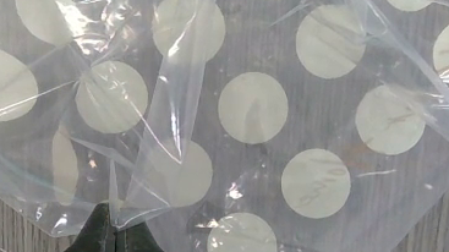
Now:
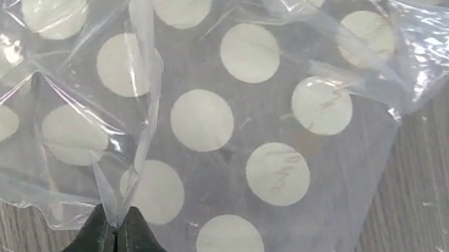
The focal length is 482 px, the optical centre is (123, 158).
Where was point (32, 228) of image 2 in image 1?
[55, 238]
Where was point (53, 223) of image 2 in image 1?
hidden
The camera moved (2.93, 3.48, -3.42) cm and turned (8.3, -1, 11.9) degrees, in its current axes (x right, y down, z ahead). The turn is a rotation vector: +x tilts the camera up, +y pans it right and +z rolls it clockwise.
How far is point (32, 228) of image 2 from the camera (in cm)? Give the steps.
Match in image 1: (55, 238)
Lens distortion: small
Without the rotation = (55, 238) rotated by (-8.3, 1, -11.9) degrees = (87, 323)
Parallax in y = 323 − 228 = 95 px
Pixels from centre = 323 − 158 = 165 px
Depth = (focal length × move down − pixels from centre × move ahead) ÷ parallax = (482 × 3.48 − 165 × (-3.42)) ÷ 95 = (1677.36 − (-564.3)) ÷ 95 = 2241.66 ÷ 95 = 23.6 cm
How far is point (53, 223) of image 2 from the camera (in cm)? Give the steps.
Match in image 1: hidden, so can't triangulate
Depth ≈ 23.4 cm
